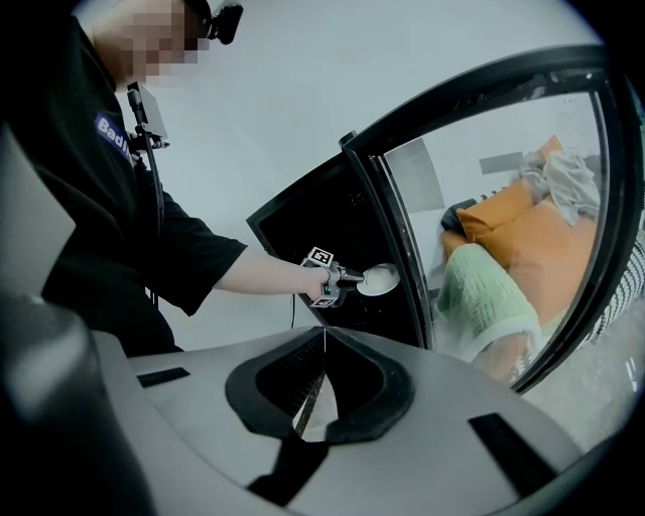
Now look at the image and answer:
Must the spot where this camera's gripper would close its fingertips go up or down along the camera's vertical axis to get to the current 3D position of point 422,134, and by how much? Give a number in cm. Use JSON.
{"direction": "up", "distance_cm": 20.4}

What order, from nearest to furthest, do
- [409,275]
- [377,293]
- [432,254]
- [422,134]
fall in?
[422,134], [409,275], [377,293], [432,254]

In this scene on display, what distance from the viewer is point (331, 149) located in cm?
69.3

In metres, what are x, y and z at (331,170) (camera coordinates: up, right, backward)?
(0.173, 0.015, -0.291)

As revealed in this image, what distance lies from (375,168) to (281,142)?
0.79 m

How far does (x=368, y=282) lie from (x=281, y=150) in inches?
32.74

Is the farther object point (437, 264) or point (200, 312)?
point (437, 264)

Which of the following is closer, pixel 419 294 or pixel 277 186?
pixel 419 294

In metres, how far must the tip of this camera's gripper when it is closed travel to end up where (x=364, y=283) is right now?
0.40

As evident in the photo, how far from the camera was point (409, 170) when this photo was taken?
194 millimetres

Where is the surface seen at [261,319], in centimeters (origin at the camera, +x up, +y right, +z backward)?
(-35.1, -33.3, -74.7)

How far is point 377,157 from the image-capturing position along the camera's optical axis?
0.669 ft

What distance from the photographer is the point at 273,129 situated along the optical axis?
0.70 metres

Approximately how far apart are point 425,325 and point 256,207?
99.9cm

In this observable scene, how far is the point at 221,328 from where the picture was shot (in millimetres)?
581

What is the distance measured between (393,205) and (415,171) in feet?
0.20

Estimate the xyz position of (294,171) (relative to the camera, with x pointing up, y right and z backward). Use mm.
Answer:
(472, -164, -798)

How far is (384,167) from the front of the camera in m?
0.21

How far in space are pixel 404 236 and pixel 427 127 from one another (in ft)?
0.56

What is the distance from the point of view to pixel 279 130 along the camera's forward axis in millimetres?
699

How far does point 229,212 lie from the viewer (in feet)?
2.45

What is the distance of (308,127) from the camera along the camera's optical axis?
2.163 ft

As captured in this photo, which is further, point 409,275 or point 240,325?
point 240,325

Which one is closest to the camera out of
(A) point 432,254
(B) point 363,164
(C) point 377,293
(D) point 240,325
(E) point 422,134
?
(E) point 422,134

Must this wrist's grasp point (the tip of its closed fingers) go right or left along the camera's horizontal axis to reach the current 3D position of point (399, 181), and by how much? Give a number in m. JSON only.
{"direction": "right", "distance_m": 0.130}

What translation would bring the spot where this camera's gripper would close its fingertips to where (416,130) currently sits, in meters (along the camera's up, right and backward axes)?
(0.204, 0.120, -0.031)

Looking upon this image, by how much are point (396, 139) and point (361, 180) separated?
82 millimetres
